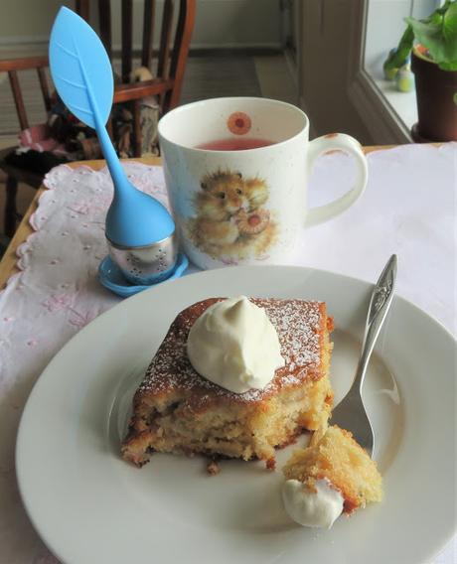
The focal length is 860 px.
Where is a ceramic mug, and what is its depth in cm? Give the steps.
Position in the image: (246, 179)
Opposite edges: (165, 175), (366, 183)
Size in pixels = √((366 - 165)² + (183 - 175)²) = 201 px
Physical size ≈ 11.4 cm
Depth = focal length · physical size / size in pixels = 860 · 11.4 / 201 = 48.8 cm
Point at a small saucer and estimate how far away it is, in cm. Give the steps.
Position in the image: (123, 284)
Opposite edges: (100, 280), (185, 269)
Size in pixels = √((185 - 100)² + (280 - 269)²) = 86 px
Physical size ≈ 5.0 cm
Depth = focal length · physical size / size in pixels = 860 · 5.0 / 86 = 50.0 cm
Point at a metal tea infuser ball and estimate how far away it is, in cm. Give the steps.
Position in the image: (93, 108)
Opposite edges: (60, 11), (157, 281)
Size in pixels = √((157 - 60)² + (281 - 11)²) = 287 px
Physical size ≈ 15.9 cm
Depth = focal length · physical size / size in pixels = 860 · 15.9 / 287 = 47.6 cm
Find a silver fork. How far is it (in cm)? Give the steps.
Position in the image: (353, 397)
Opposite edges: (357, 441), (392, 254)
Size in pixels = √((392 - 357)² + (441 - 254)²) = 190 px
Physical size ≈ 9.1 cm
Depth = focal length · physical size / size in pixels = 860 · 9.1 / 190 = 41.2 cm
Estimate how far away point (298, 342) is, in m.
0.411
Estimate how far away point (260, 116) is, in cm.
51.8
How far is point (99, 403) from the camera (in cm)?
41.0
